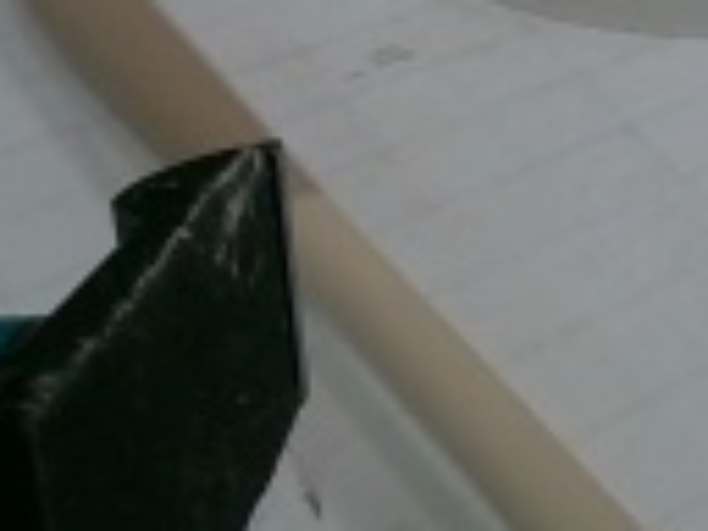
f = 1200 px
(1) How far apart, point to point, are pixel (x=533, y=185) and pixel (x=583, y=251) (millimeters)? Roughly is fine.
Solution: 20 mm
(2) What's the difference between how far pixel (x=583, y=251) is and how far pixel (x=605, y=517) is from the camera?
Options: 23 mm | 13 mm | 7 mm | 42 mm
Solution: 42 mm
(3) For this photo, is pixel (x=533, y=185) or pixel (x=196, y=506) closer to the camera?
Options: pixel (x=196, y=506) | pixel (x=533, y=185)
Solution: pixel (x=196, y=506)
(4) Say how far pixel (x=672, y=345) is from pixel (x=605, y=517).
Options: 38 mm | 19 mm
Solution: 38 mm
